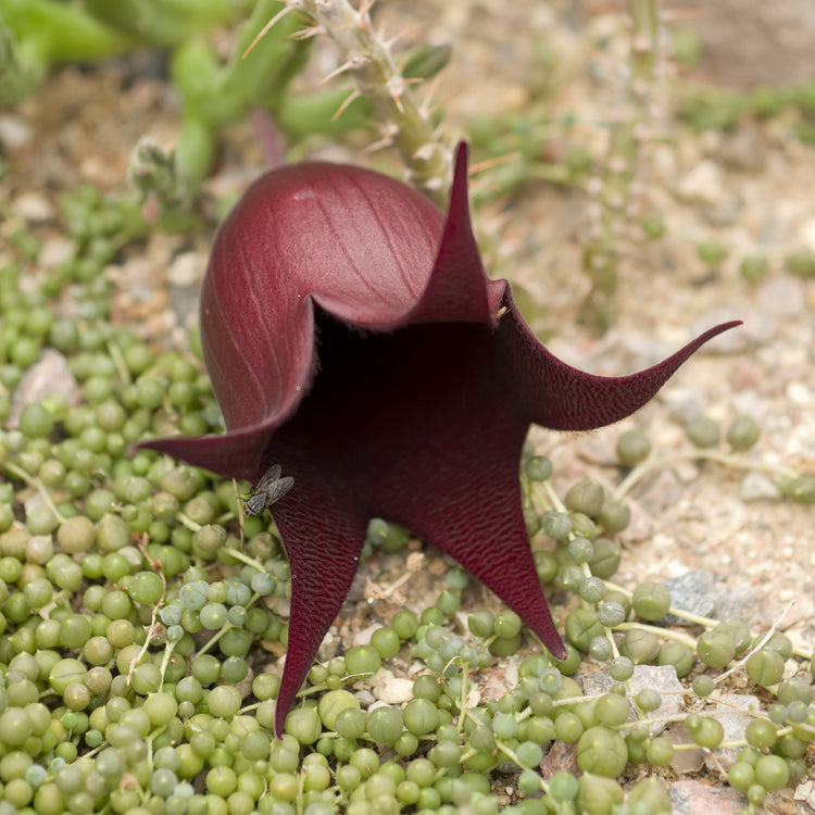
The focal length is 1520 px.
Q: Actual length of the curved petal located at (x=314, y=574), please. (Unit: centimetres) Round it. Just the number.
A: 4
